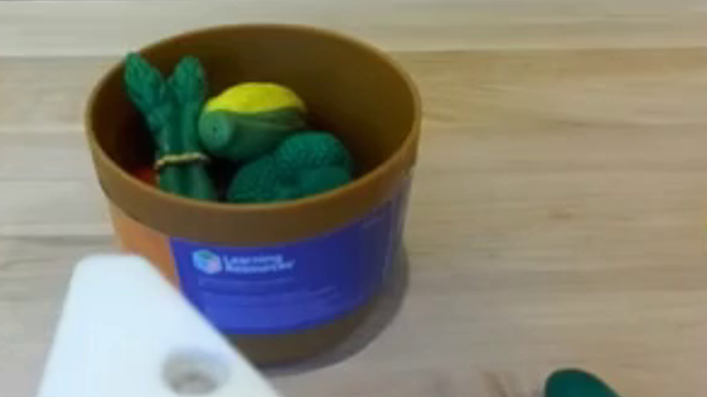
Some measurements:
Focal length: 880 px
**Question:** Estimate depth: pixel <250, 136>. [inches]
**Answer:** 14 inches.

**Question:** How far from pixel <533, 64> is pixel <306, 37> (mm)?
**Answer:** 222 millimeters.

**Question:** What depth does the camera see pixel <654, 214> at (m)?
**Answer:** 0.47 meters.

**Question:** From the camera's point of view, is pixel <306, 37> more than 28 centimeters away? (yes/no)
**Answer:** Yes.

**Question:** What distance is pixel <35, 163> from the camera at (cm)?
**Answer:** 49 centimeters.

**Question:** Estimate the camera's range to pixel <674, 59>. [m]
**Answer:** 0.59 meters.

